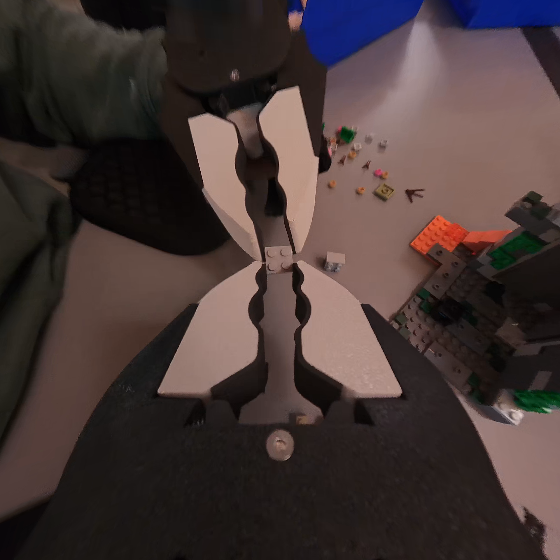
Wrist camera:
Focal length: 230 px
Operator: How much distance separates the camera from pixel x=531, y=445? (Unit: meters)
Robot: Estimated at 0.166 meters.
Operator: Estimate depth: pixel x=63, y=329. (Unit: meters)
Robot: Pixel x=63, y=329 sits about 0.203 meters away.
Operator: the depth at pixel x=432, y=288? (Unit: meters)
Robot: Maybe 0.205 meters.
